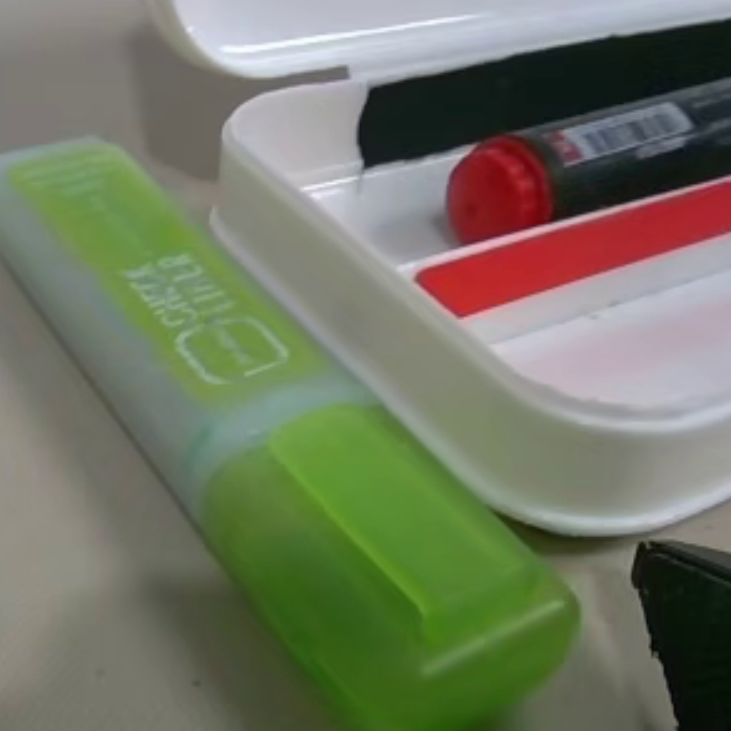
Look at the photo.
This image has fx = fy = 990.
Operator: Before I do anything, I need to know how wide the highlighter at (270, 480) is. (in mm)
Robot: 25
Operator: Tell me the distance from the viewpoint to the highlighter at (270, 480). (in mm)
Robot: 106
